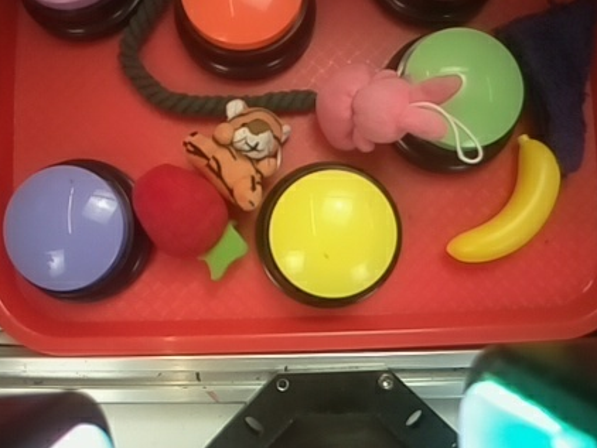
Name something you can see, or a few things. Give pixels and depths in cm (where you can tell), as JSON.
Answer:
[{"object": "green button", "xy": [467, 84]}, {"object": "purple cloth", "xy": [559, 65], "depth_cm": 28.3}, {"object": "red tray", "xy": [65, 318], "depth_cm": 27.9}, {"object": "small pink plush bunny", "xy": [375, 106], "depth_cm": 24.4}]

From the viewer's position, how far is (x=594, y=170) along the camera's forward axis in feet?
0.98

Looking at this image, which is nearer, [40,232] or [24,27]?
[40,232]

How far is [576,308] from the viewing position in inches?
11.19

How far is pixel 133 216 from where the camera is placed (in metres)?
0.27

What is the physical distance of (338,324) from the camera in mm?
279

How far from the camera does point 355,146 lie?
275mm

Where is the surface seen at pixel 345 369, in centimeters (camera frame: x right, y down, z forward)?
(2.8, 8.7, 27.5)

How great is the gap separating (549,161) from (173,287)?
24.1 centimetres

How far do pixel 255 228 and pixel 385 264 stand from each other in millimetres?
81

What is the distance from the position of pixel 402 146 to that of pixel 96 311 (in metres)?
0.21

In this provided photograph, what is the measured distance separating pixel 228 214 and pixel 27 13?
19.3 centimetres

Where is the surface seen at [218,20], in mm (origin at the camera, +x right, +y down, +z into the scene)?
(-45, -115, 267)

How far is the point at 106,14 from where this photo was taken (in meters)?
0.28

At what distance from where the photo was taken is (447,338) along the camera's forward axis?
0.28 metres

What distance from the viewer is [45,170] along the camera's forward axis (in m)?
0.26
